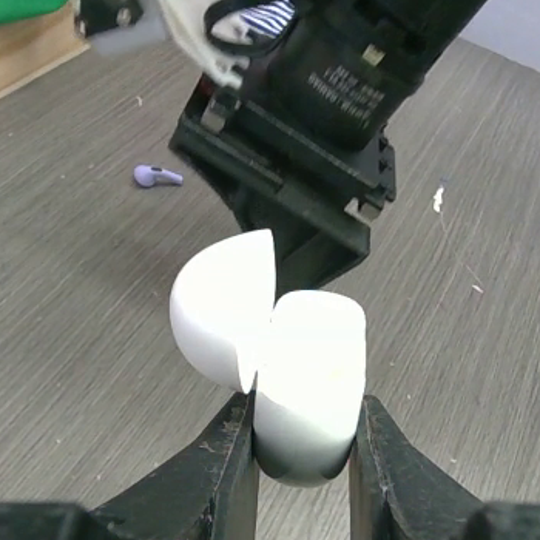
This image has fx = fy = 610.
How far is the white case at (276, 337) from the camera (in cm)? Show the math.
True size: about 4.8 cm
Opposite edges: (213, 246), (351, 445)
Apparent size = sqrt((351 - 213)^2 + (445 - 246)^2) = 242 px
Distance = focal length * true size / apparent size = 610 * 4.8 / 242 = 12.1 cm
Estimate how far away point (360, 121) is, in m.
0.252
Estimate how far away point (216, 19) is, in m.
0.234
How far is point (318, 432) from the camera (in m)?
0.108
